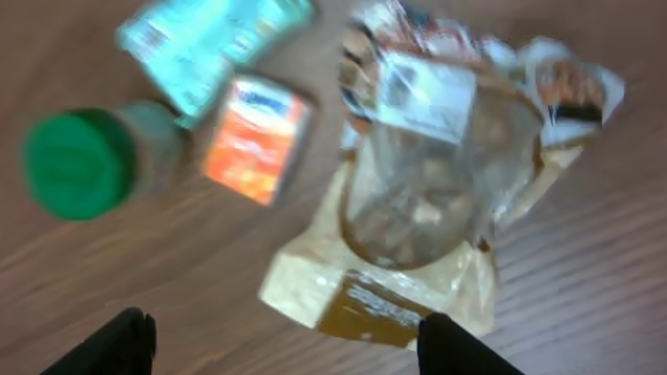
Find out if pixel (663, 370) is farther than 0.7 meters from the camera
No.
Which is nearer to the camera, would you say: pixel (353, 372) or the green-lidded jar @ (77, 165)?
The green-lidded jar @ (77, 165) is in front.
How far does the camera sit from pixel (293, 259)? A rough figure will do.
The depth is 0.29 meters.
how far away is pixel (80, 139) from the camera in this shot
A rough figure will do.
Somewhere near 0.24 meters.
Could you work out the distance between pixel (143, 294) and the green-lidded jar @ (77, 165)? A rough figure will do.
Close to 0.16 meters.
